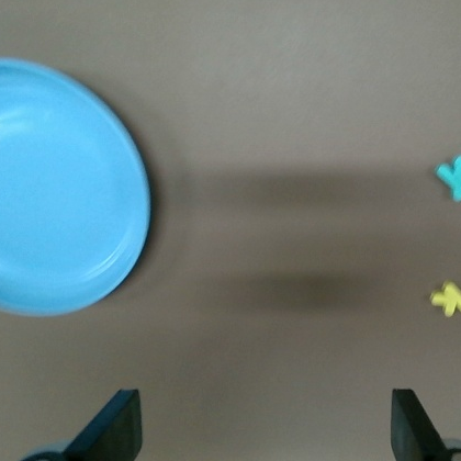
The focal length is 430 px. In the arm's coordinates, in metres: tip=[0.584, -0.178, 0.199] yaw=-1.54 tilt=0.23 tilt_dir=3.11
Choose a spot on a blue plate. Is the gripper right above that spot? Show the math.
Blue plate: pixel (45, 191)
Going straight down, the gripper lands at: (284, 236)
Error right in the image ≈ -0.191 m
Error up in the image ≈ 0.044 m
Image right, in the arm's axes = (cos(yaw), sin(yaw)) = (cos(-1.54), sin(-1.54)) = (0.031, -1.000)
Image up, in the arm's axes = (-sin(yaw), cos(yaw)) = (1.000, 0.031)
Move = error right × image right + error up × image up = -0.191 × (0.031, -1.000) + 0.044 × (1.000, 0.031) = (0.038, 0.192) m
Target = tip + move = (0.584, -0.178) + (0.038, 0.192) = (0.622, 0.014) m
Length of the move = √(0.038² + 0.192²) = 0.196 m
Lined up (within 0.02 m)? 0.196 ≥ 0.02, so no
